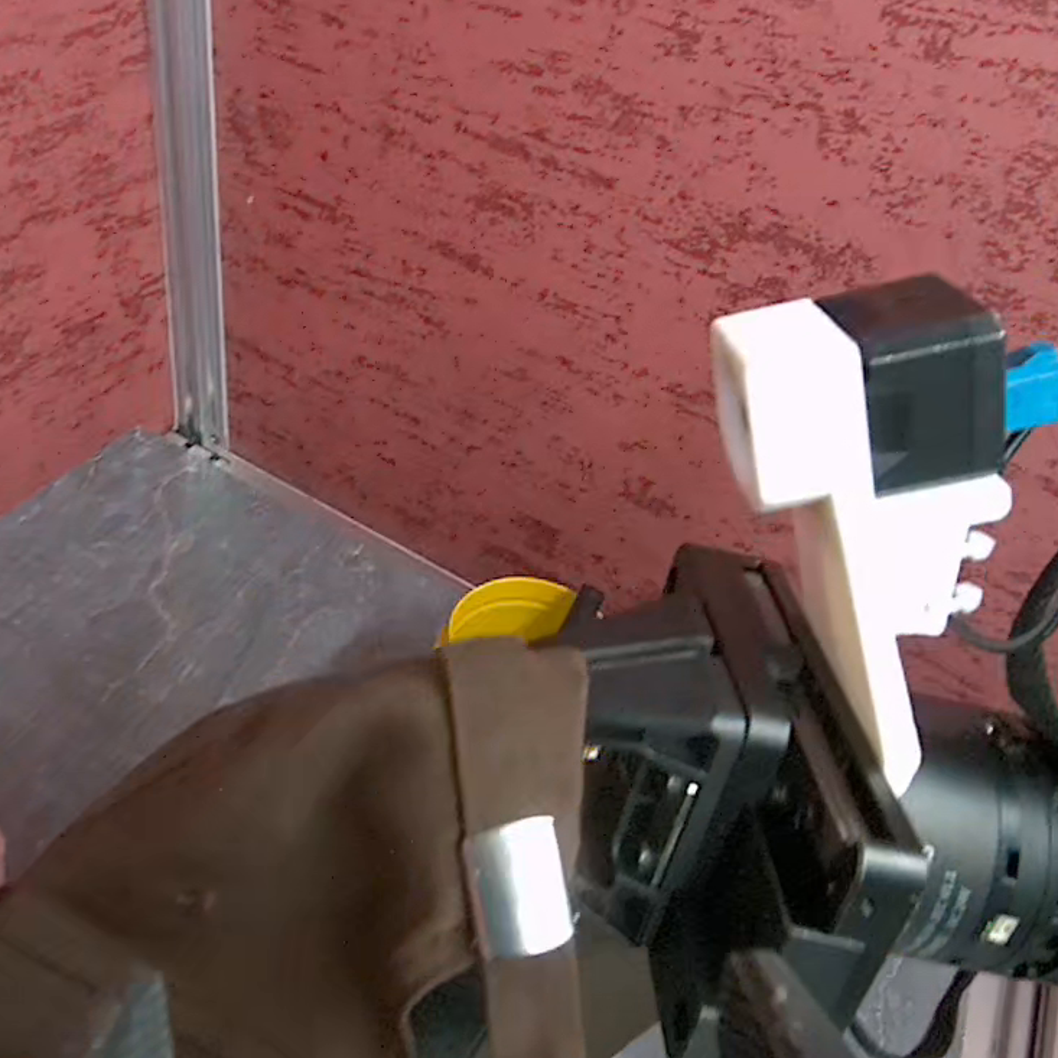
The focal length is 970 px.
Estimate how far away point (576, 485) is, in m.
0.706
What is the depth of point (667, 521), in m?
0.675
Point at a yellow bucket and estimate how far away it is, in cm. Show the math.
Location: (497, 602)
Edges: (454, 611), (572, 607)
Span in pixels = sqrt((572 - 454)^2 + (611 - 607)^2) = 118 px
Actual span: about 7.1 cm
Distance = focal length * actual span / span in pixels = 970 * 7.1 / 118 = 58.4 cm
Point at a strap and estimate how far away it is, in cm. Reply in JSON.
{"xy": [516, 687], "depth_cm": 19.8}
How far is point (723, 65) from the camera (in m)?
0.526
